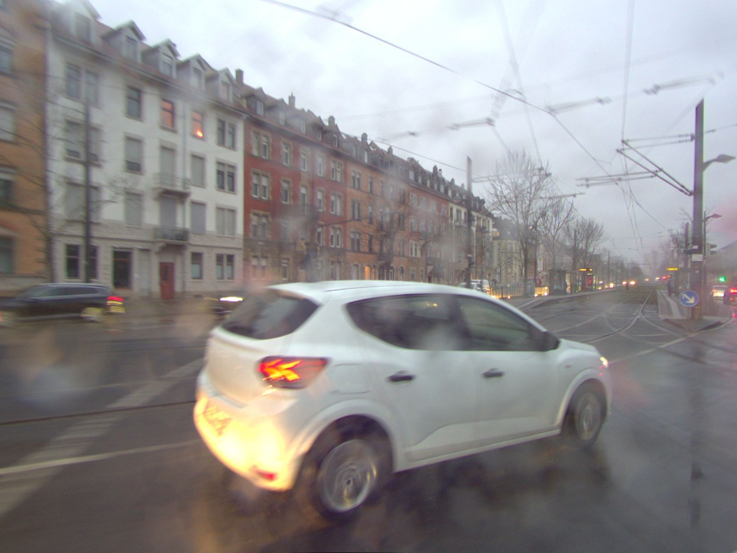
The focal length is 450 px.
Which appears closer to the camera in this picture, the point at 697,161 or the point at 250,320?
the point at 250,320

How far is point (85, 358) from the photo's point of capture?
8106mm

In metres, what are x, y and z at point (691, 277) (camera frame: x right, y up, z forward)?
(12.28, -0.03, 17.85)

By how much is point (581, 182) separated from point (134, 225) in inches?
1063

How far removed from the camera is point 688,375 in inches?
692

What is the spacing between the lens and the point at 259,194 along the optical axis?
39919 mm

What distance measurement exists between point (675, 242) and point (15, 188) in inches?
1255

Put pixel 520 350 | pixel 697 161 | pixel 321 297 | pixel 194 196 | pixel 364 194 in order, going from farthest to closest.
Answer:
pixel 364 194 > pixel 194 196 > pixel 697 161 > pixel 520 350 > pixel 321 297

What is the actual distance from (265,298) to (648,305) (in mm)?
19727

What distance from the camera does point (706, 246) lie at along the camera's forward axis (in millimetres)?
17467

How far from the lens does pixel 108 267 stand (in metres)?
28.4

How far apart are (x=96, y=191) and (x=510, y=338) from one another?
30827 millimetres

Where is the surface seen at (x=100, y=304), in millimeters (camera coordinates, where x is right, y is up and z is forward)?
(-10291, -1026, 16931)

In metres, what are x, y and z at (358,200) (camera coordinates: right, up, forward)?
(-1.25, 8.73, 54.09)

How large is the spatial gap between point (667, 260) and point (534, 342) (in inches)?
692

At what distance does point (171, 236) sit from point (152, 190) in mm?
3376

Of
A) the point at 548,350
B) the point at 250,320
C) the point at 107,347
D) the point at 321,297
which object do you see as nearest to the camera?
the point at 250,320

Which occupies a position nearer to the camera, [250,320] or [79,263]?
[250,320]

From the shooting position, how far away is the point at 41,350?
9037mm

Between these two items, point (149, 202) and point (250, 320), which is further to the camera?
point (149, 202)

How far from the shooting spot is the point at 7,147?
77.7 feet

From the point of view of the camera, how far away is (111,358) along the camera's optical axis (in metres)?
8.15

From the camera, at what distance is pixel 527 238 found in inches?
1435
